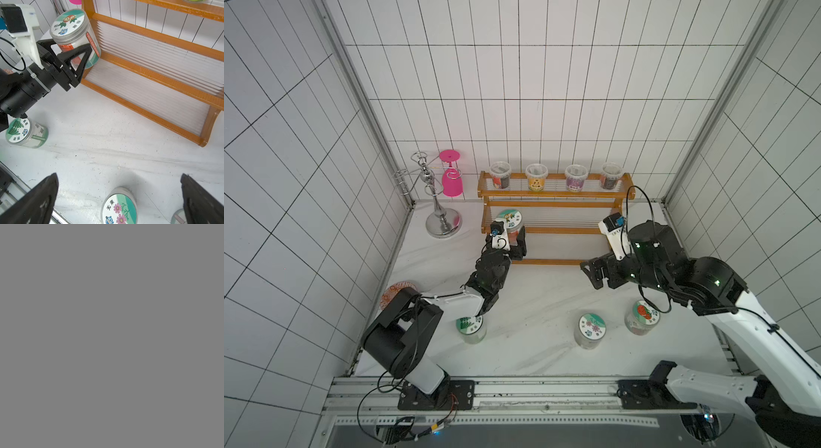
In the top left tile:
Lining my fingers up with the flower-lidded jar at (x=120, y=209) takes a sideways move of 3 millimeters right.
Aligning the TCP with the seed container at (x=70, y=24) requires a shift to the left.
In the gripper's camera frame, the direction toward the flower-lidded jar at (x=120, y=209) is down.
The axial distance from the jaws to the flower-lidded jar at (x=120, y=209) is 100 millimeters.
